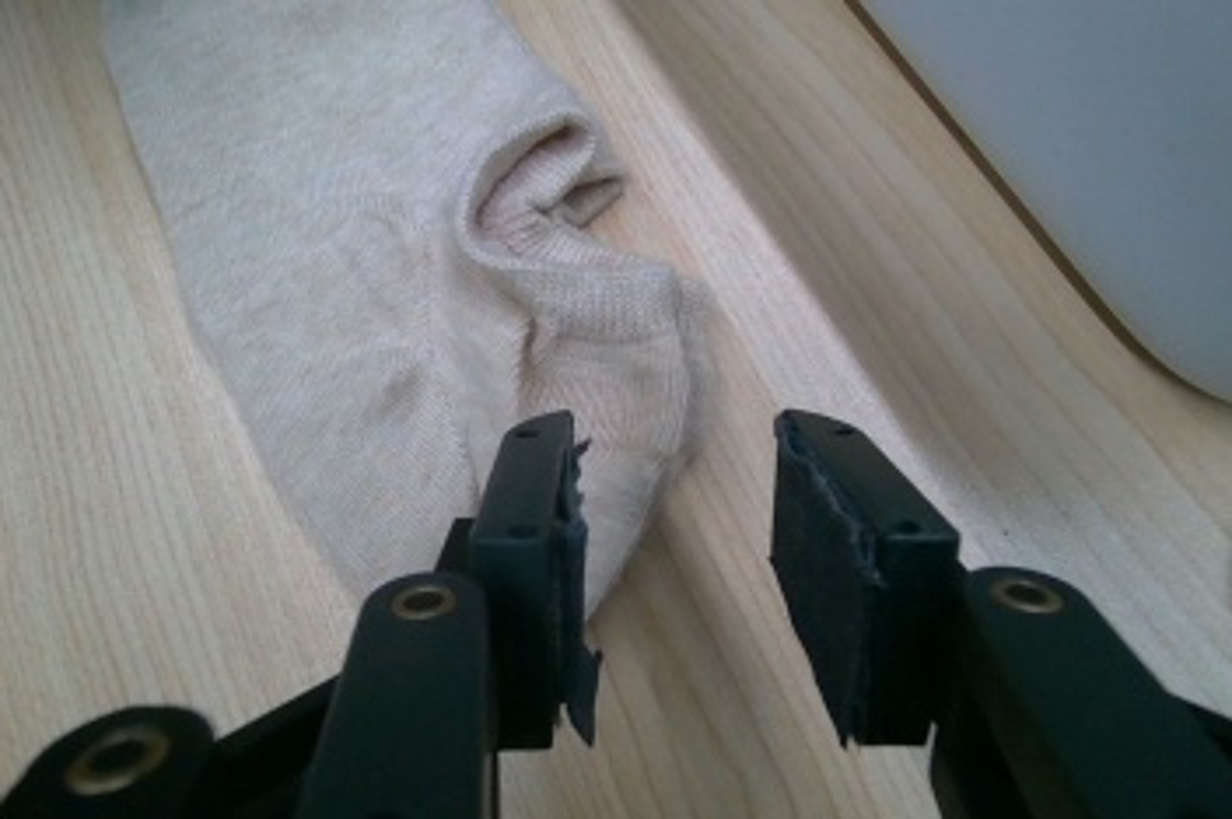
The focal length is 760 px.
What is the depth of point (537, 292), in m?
0.140
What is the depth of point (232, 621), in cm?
13.3
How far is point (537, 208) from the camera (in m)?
0.153
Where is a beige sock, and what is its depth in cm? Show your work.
Position in the image: (383, 166)
Opposite edges: (220, 370), (614, 164)
Size in the image = √((614 - 220)² + (370 - 164)²) = 445 px
Actual size ≈ 8.9 cm
Distance from the camera = focal length × actual size / size in the image = 760 × 8.9 / 445 = 15.2 cm
